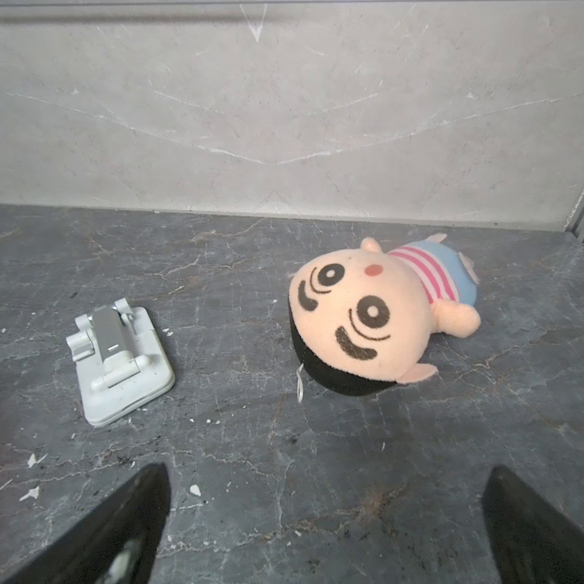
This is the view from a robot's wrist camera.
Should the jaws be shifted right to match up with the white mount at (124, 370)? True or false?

False

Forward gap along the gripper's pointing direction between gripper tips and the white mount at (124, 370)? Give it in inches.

About 5.8 inches

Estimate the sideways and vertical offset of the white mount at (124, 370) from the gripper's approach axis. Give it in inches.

Left by 6.3 inches, then down by 3.3 inches

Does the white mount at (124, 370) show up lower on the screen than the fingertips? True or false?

False

